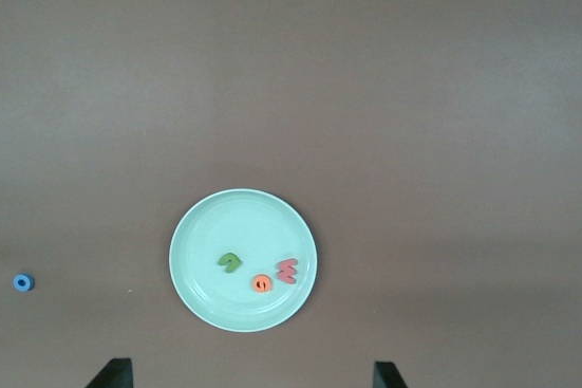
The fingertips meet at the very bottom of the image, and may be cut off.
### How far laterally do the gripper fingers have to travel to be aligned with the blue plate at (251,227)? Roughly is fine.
left 1 inch

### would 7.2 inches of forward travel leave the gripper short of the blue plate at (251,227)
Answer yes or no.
yes

